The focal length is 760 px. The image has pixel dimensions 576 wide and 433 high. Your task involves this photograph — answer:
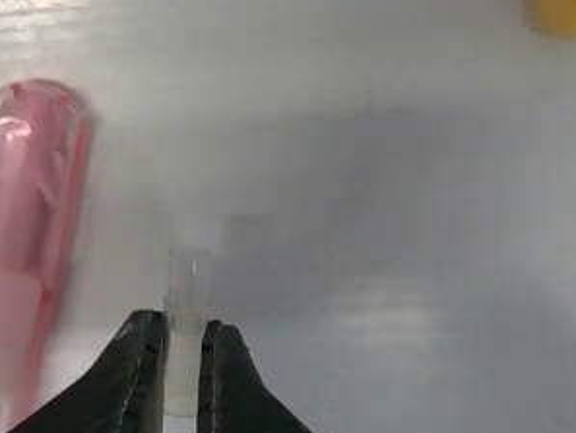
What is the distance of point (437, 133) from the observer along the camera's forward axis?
0.559 ft

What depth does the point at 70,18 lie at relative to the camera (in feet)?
0.497

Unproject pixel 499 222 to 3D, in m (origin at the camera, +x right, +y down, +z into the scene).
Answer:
(0.048, 0.002, 0.178)

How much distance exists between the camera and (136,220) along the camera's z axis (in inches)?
6.48

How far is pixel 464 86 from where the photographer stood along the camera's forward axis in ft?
0.554

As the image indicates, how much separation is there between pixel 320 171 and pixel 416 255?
3.0cm

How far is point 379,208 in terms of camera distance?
0.173 m

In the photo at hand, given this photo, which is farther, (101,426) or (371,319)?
(371,319)

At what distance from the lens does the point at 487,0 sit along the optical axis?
0.540ft

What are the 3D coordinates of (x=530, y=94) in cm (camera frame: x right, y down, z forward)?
(5.2, -2.6, 17.2)

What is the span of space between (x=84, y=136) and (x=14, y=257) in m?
0.029

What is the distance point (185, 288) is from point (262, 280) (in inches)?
0.70

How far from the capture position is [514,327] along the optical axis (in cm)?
18.6

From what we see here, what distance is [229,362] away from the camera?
115 millimetres

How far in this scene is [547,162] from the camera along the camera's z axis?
0.176 metres

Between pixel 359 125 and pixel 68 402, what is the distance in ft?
0.310

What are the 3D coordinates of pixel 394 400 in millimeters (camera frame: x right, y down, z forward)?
(26, 45, 187)

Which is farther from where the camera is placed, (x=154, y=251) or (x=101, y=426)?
(x=154, y=251)

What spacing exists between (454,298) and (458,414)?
0.031 m

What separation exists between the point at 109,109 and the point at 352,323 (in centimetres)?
7.4
